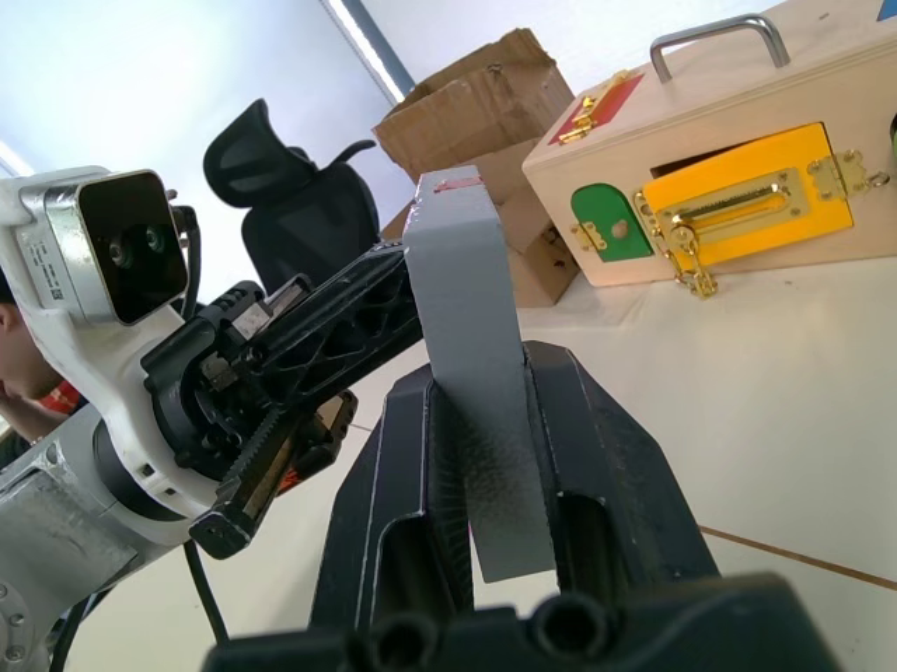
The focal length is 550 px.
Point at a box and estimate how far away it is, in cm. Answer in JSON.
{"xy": [496, 98], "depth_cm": 54.1}
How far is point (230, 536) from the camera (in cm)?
12.6
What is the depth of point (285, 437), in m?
0.154
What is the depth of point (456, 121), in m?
0.517
